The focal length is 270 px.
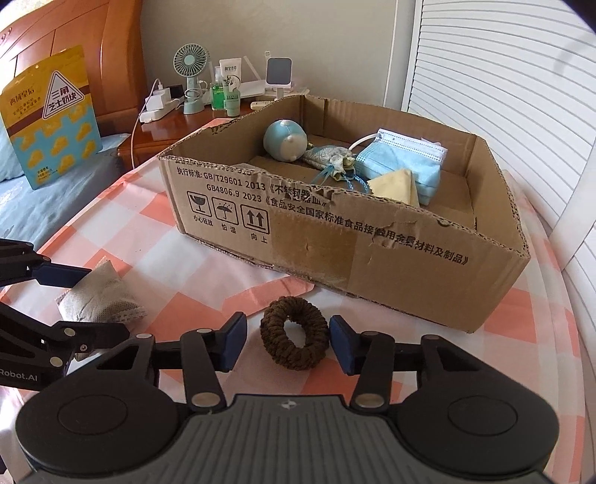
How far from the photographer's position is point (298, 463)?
0.04m

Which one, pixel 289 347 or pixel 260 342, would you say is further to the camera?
pixel 260 342

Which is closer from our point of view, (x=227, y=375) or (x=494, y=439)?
(x=494, y=439)

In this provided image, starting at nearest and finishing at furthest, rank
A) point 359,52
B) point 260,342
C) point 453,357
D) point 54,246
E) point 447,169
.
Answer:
1. point 453,357
2. point 260,342
3. point 54,246
4. point 447,169
5. point 359,52

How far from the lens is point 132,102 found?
633 millimetres

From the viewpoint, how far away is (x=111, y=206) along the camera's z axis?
271 millimetres

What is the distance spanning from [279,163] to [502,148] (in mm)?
430

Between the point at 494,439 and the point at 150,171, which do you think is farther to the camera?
the point at 150,171

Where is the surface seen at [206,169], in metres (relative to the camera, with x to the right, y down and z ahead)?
(-0.052, -0.055, 0.167)

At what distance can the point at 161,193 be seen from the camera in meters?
0.28

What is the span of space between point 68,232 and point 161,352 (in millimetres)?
258

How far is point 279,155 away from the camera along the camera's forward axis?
28.2cm

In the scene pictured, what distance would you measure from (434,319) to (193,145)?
0.23 metres

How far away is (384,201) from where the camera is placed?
0.423 feet

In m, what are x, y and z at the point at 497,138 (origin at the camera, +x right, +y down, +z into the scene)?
(0.401, -0.226, 0.388)

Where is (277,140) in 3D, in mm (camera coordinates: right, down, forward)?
(-12, -119, 271)

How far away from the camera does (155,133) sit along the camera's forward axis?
1.946 feet

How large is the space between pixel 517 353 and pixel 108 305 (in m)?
0.29

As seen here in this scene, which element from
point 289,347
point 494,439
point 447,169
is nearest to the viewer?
point 494,439

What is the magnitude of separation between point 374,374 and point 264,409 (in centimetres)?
3.2

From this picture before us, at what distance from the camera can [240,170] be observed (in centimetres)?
15.8

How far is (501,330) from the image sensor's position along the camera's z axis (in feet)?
0.53
